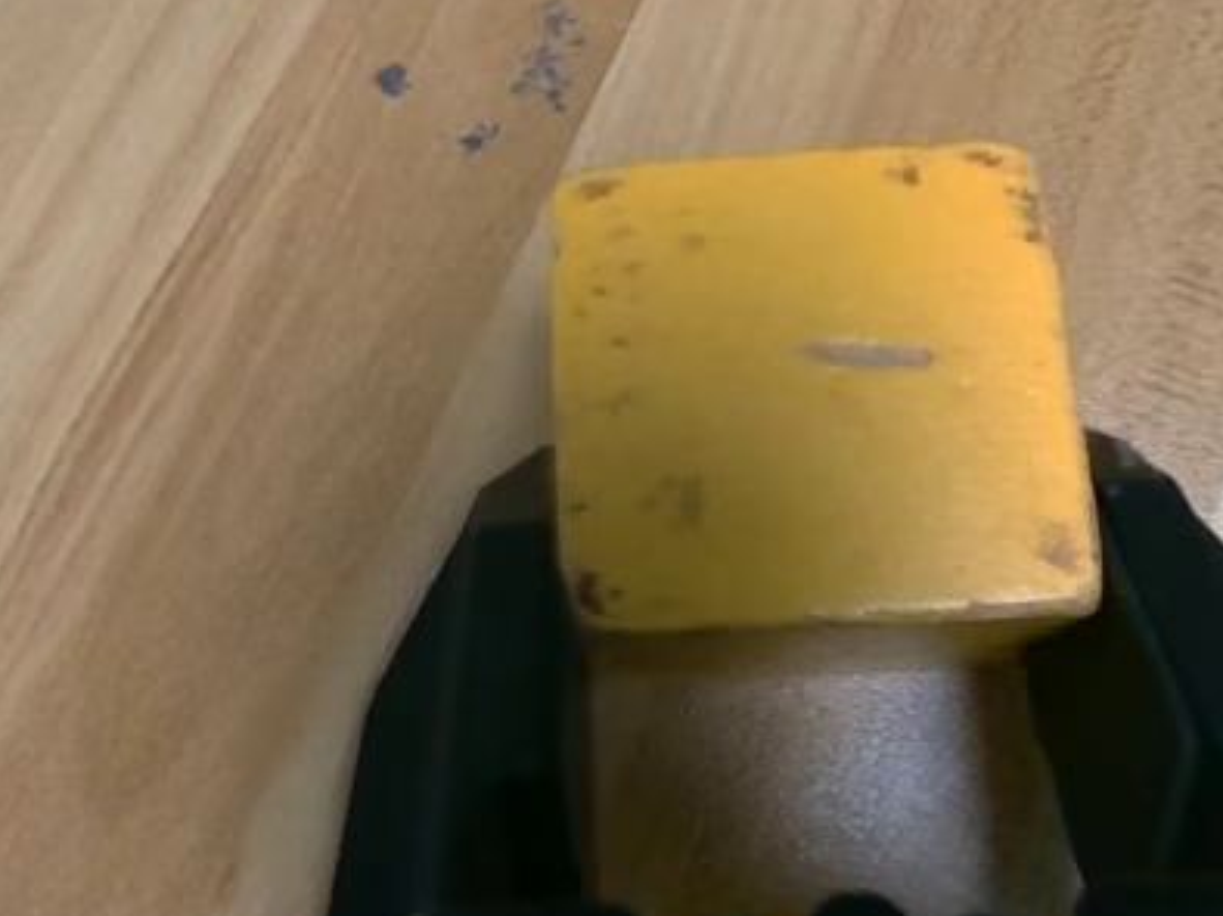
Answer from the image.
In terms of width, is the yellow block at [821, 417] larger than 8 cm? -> no
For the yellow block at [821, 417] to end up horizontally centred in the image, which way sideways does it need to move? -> left
